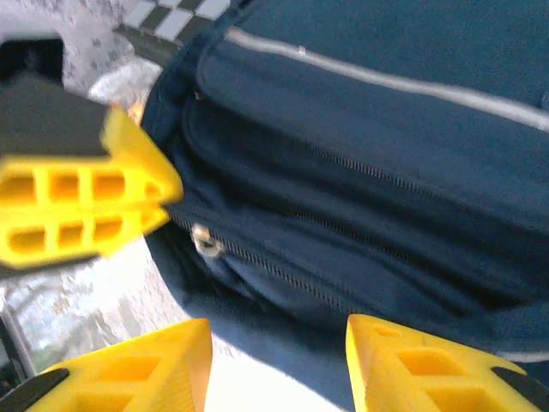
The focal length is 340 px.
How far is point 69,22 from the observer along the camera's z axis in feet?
1.507

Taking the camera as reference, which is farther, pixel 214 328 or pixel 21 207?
pixel 214 328

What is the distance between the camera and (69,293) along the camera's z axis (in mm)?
342

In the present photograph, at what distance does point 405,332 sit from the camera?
7.8 cm

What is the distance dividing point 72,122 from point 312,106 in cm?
11.1

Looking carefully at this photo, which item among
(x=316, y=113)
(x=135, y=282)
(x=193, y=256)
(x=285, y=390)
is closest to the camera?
(x=193, y=256)

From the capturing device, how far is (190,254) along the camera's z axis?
0.476 ft

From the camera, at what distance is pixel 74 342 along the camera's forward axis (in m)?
0.315

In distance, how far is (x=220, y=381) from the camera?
0.819 feet

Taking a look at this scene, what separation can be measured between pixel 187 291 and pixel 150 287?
0.628 ft

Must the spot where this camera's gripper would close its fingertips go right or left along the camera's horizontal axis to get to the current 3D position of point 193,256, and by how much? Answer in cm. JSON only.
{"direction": "left", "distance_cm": 3.6}

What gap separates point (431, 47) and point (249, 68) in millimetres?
102

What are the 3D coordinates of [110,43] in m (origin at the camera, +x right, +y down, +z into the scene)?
(-0.249, -0.245, 0.499)

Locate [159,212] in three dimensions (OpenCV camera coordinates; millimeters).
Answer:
(-44, 2, 128)

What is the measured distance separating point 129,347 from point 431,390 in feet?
0.202

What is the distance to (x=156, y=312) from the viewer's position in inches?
11.56

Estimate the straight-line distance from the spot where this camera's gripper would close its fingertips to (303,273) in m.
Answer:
0.027

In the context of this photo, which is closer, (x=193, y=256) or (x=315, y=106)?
(x=193, y=256)

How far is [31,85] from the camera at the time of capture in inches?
4.36

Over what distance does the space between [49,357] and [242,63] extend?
0.328m

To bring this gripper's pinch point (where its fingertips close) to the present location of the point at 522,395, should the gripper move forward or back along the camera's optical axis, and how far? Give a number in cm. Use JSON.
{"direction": "back", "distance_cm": 3.8}

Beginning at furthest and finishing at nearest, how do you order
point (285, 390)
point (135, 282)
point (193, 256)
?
point (135, 282) → point (285, 390) → point (193, 256)

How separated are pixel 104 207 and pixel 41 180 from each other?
0.065ft

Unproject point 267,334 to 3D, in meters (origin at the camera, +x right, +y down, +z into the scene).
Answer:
(-0.003, 0.049, 0.128)

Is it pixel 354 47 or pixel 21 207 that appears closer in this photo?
pixel 21 207

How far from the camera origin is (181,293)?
0.137 metres

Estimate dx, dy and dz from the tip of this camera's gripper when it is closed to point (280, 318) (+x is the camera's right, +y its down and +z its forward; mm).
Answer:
(1, 8, 37)
